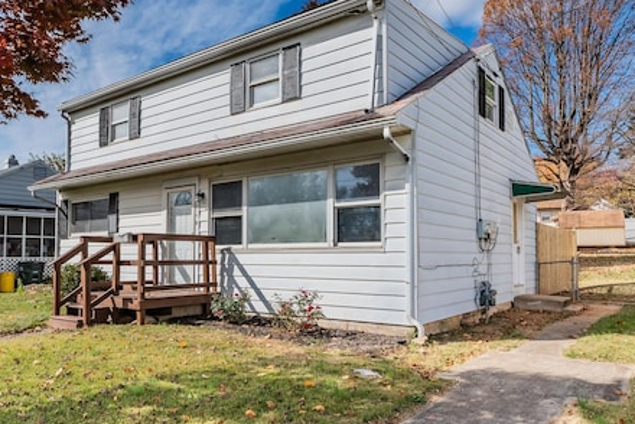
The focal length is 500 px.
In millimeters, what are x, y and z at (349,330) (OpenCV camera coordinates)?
(488, 1828, 7896)

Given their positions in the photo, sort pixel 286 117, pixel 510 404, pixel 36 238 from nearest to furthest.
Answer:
1. pixel 510 404
2. pixel 286 117
3. pixel 36 238

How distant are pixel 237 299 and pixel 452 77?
18.4 feet

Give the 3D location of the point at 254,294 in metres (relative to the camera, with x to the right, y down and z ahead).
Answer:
(-1.15, 1.50, 9.15)

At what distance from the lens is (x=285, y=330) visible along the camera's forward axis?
806 centimetres

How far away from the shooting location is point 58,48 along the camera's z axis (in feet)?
19.3

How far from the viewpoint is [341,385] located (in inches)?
199

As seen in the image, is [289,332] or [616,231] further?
[616,231]

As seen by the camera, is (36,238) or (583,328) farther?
(36,238)

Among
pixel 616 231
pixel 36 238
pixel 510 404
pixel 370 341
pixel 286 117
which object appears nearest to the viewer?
pixel 510 404

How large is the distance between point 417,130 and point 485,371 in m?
3.50

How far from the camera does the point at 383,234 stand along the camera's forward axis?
768 centimetres

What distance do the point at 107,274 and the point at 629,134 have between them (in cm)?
1983

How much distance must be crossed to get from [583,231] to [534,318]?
2383cm

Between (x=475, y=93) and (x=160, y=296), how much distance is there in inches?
288

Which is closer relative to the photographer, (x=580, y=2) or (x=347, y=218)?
(x=347, y=218)

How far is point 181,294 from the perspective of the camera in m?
9.29

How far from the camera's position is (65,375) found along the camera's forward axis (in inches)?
209

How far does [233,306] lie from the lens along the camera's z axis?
8879 millimetres

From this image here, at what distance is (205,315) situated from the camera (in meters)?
9.47

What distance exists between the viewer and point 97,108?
1299 cm

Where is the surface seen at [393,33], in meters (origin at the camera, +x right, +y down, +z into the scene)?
(1.22, -2.90, 8.14)

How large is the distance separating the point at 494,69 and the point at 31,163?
19078 mm
